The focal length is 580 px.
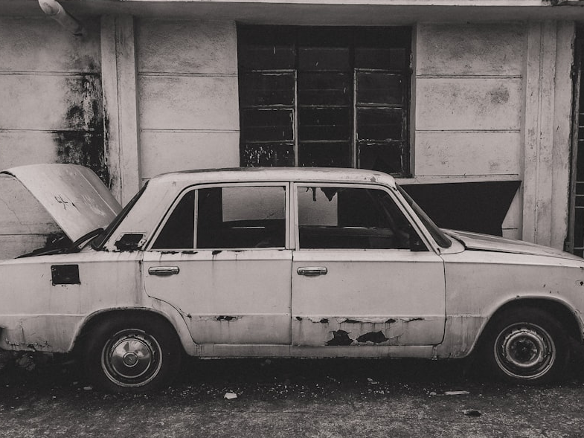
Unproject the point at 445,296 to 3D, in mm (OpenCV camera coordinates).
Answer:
(1068, 539, 4053)

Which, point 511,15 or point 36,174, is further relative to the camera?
point 511,15

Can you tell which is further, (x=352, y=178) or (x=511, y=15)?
(x=511, y=15)

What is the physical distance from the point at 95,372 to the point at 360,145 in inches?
160

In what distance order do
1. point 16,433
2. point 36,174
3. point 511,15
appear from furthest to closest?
point 511,15 → point 36,174 → point 16,433

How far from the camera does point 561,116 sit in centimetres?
667

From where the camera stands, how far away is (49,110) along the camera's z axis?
635 cm

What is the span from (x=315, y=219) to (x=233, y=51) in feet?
10.2

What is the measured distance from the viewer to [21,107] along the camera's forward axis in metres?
6.31

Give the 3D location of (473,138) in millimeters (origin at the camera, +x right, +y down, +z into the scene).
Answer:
(2109, -934, 6752)

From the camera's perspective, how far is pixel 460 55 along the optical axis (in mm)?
6655

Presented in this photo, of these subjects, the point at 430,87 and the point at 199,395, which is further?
the point at 430,87

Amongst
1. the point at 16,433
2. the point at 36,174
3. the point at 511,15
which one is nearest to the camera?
the point at 16,433

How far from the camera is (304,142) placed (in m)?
6.89

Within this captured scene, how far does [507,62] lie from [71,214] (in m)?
5.08

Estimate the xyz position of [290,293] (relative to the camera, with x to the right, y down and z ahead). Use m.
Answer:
(-0.01, 0.51, 4.01)

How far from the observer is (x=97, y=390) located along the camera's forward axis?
4.21 meters

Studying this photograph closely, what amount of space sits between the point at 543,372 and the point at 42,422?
3.47m

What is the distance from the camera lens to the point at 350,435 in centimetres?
353

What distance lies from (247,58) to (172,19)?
935 millimetres

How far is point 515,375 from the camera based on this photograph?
421 cm

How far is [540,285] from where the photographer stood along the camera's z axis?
4093 mm

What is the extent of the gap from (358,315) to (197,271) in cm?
116
